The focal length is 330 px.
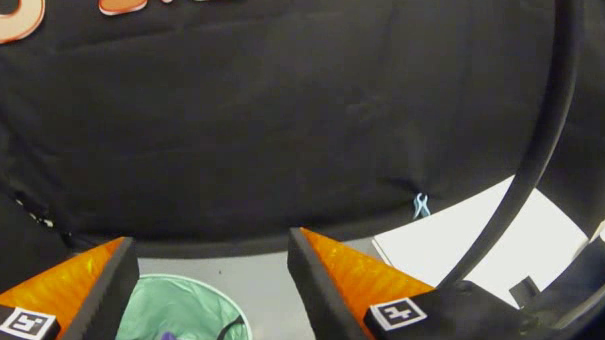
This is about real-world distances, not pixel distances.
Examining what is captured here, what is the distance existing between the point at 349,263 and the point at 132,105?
834 millimetres

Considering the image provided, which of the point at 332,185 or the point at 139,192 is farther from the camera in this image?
the point at 332,185

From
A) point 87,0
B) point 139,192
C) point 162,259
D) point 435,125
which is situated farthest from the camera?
point 162,259

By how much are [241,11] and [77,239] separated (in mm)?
1230

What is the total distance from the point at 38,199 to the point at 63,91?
555mm

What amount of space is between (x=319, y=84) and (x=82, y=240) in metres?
1.195

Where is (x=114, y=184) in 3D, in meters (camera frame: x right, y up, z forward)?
(-0.610, -0.079, 0.936)

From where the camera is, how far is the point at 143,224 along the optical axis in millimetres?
1113

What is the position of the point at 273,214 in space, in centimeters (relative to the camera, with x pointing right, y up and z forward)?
(-10.4, -19.6, 123.6)

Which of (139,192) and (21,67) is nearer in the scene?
(21,67)

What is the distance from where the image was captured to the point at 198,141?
2.992 ft

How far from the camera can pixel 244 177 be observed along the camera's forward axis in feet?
3.484

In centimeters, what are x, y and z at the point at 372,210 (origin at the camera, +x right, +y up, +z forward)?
(30.8, -20.4, 136.7)

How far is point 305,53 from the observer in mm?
826

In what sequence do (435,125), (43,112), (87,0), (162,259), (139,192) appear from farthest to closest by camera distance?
(162,259) → (435,125) → (139,192) → (43,112) → (87,0)

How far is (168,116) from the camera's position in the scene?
0.825 meters

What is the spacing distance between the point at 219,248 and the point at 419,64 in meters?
1.104

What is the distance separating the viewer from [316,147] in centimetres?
105.7

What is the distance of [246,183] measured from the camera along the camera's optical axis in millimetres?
1085

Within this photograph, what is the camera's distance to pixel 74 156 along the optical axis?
0.816 m

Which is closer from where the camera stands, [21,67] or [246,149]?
[21,67]

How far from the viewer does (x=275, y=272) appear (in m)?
1.286

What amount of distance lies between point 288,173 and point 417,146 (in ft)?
1.640
